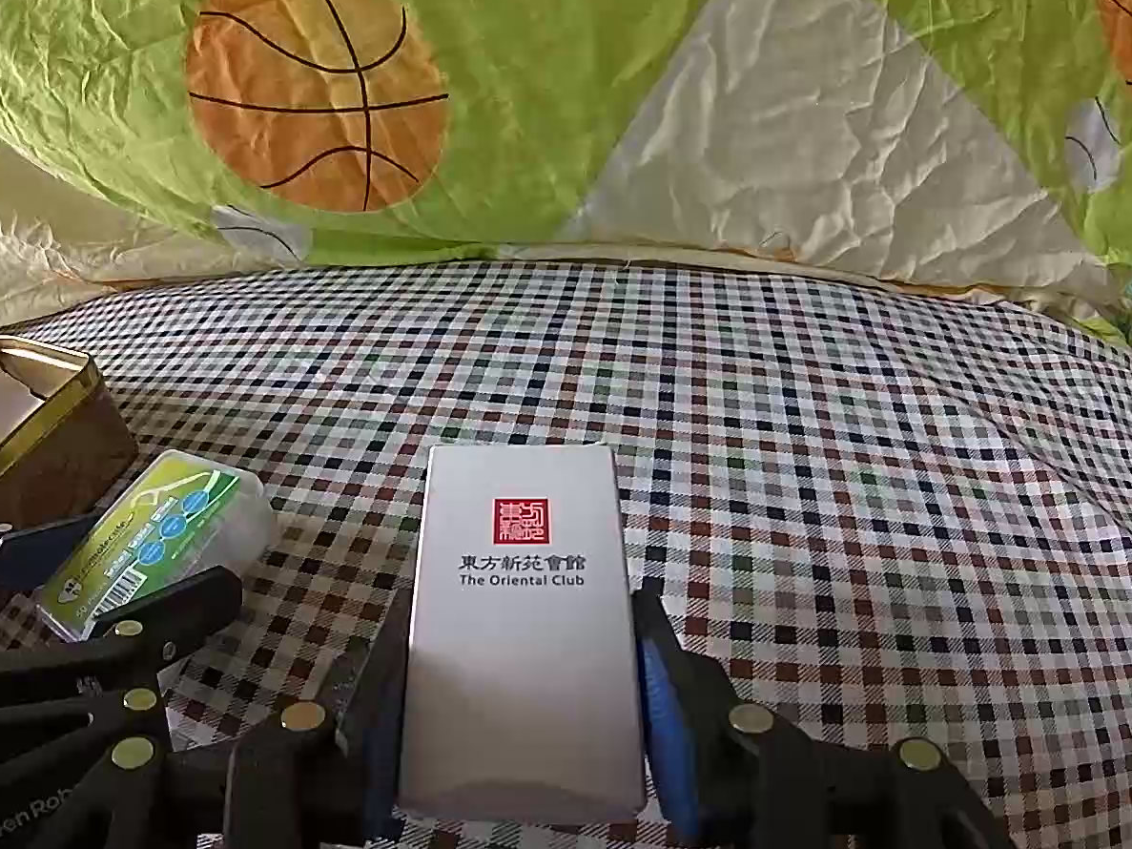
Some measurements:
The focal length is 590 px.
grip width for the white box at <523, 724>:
4.0cm
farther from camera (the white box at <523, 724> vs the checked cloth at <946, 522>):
The checked cloth
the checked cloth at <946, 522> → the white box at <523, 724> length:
18.2cm
